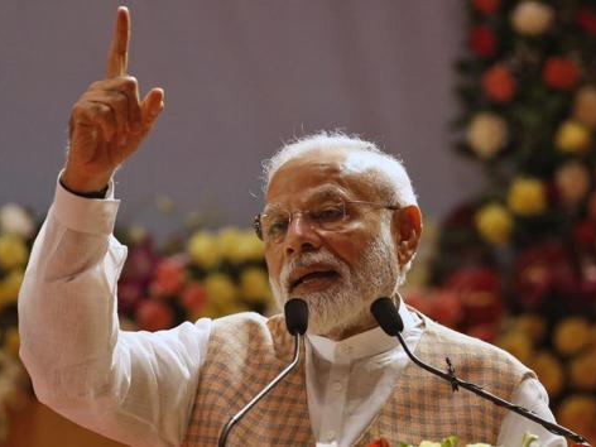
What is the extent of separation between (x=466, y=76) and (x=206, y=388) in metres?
7.16

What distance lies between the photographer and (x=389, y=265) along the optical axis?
7.49 metres

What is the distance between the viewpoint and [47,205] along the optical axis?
13.3 m

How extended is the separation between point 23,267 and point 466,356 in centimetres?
444

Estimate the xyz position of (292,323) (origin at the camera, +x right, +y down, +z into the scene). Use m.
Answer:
(-0.01, 0.22, 6.07)

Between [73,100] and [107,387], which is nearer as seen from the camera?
[107,387]

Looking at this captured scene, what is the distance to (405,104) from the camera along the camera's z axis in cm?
1428

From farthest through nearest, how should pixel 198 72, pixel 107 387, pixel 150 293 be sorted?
pixel 198 72
pixel 150 293
pixel 107 387

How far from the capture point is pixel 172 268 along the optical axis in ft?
38.6

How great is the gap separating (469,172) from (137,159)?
1.83 metres

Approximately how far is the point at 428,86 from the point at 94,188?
8.08 meters

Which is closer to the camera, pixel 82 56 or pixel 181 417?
pixel 181 417

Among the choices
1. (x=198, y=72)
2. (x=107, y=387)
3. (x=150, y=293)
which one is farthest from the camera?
(x=198, y=72)

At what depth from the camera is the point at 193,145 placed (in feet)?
45.4

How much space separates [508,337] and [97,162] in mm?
6254

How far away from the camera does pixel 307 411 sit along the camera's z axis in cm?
725

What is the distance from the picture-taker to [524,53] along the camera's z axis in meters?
13.6

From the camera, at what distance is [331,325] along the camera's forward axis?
714cm

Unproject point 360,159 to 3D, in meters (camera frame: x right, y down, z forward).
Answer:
(0.17, -0.18, 7.58)

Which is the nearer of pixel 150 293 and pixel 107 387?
pixel 107 387

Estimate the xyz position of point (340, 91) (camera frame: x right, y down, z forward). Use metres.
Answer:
(0.22, -0.69, 14.20)

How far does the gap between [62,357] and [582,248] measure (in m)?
6.92

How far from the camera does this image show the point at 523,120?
13448mm
